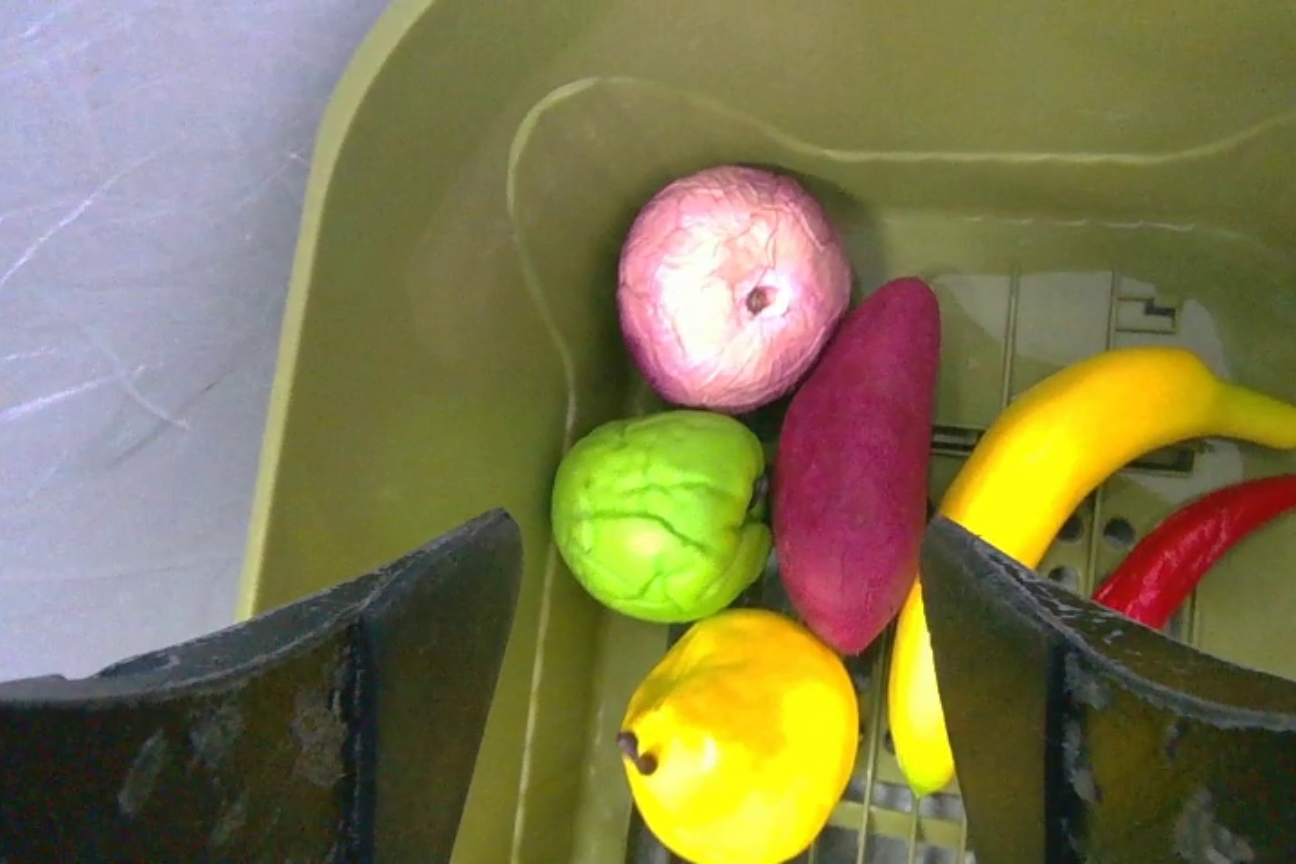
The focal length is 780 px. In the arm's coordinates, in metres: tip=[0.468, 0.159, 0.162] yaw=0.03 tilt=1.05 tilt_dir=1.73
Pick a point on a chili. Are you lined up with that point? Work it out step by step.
Chili: pixel (1156, 576)
Going straight down, the gripper lands at: (793, 537)
Error right in the picture: about 0.104 m
Error up in the picture: about -0.010 m
Picture right, in the arm's axes = (cos(yaw), sin(yaw)) = (cos(0.03), sin(0.03)) = (1.000, 0.030)
Picture up, in the arm's axes = (-sin(yaw), cos(yaw)) = (-0.030, 1.000)
Move = error right * picture right + error up * picture up = 0.104 * (1.000, 0.030) + (-0.010) * (-0.030, 1.000) = (0.104, -0.007) m
New position = tip + move = (0.468, 0.159) + (0.104, -0.007) = (0.572, 0.152) m
Length of the move = sqrt(0.104^2 + (-0.007)^2) = 0.104 m
Lined up (within 0.02 m)? 0.104 >= 0.02, so no
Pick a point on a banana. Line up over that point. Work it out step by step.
Banana: pixel (1140, 396)
Going straight down, the gripper lands at: (793, 537)
Error right in the picture: about 0.099 m
Error up in the picture: about 0.040 m
Picture right, in the arm's axes = (cos(yaw), sin(yaw)) = (cos(0.03), sin(0.03)) = (1.000, 0.030)
Picture up, in the arm's axes = (-sin(yaw), cos(yaw)) = (-0.030, 1.000)
Move = error right * picture right + error up * picture up = 0.099 * (1.000, 0.030) + 0.040 * (-0.030, 1.000) = (0.098, 0.043) m
New position = tip + move = (0.468, 0.159) + (0.098, 0.043) = (0.566, 0.202) m
Length of the move = sqrt(0.098^2 + 0.043^2) = 0.107 m
Lined up to begin with (within 0.02 m)? 0.107 >= 0.02, so no
